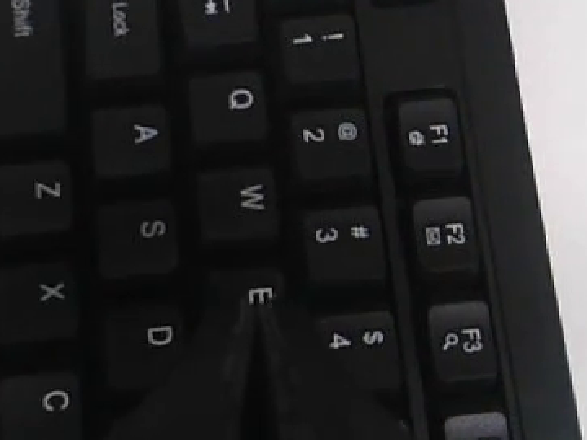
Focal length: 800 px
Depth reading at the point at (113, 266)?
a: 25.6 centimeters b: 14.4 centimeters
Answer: b: 14.4 centimeters
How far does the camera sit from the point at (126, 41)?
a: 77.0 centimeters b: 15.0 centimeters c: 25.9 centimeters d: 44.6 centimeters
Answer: b: 15.0 centimeters
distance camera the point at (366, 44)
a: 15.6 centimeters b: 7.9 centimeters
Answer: a: 15.6 centimeters
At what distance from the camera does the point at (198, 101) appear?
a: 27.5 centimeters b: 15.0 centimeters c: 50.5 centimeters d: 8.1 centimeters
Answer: b: 15.0 centimeters
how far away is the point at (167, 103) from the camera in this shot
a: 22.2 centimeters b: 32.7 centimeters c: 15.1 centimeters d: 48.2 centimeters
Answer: c: 15.1 centimeters
